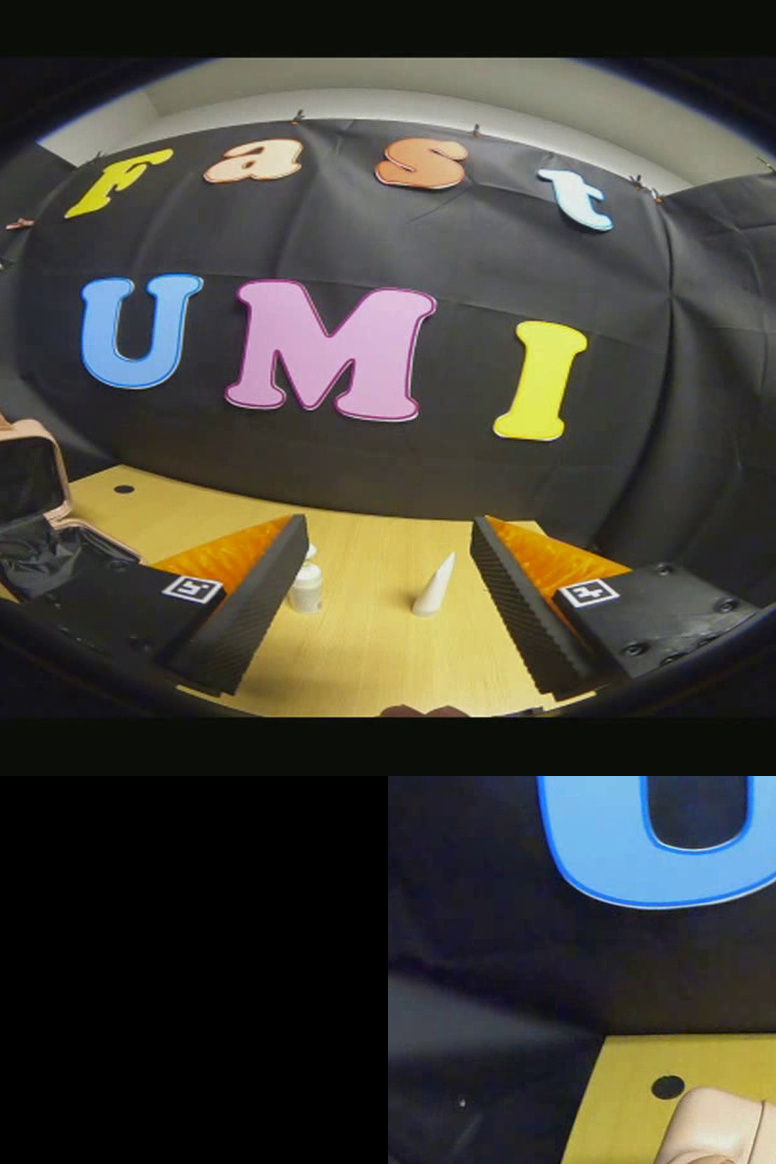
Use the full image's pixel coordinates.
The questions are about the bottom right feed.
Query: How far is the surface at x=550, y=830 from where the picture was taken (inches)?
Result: 18.1 in.
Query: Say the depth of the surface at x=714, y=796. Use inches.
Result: 15.3 in.
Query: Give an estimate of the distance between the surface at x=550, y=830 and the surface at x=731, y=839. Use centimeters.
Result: 20.3 cm.
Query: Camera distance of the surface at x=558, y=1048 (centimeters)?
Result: 73.1 cm.
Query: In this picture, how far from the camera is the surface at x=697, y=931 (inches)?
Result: 19.9 in.
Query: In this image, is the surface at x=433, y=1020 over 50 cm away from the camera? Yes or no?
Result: Yes.
